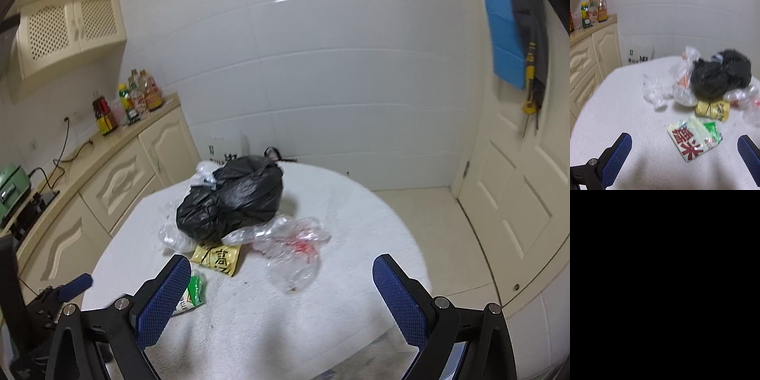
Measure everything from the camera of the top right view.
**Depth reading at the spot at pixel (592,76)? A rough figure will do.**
653 millimetres

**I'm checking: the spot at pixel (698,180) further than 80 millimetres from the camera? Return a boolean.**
True

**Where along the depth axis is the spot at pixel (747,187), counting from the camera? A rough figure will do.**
143 millimetres

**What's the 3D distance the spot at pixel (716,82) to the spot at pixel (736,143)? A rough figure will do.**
137 millimetres

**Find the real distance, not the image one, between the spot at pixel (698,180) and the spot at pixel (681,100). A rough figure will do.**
176 millimetres

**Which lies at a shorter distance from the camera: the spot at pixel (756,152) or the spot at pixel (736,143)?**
The spot at pixel (756,152)

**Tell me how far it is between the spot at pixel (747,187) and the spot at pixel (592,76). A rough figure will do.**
813 millimetres

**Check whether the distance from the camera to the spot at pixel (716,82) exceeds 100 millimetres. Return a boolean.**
True

